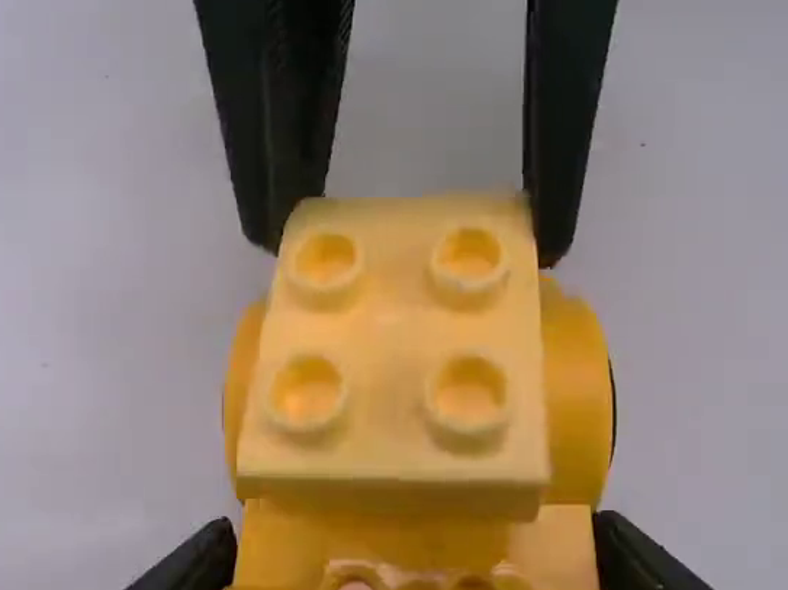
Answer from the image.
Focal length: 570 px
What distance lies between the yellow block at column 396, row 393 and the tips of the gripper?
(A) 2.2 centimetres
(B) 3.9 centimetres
B
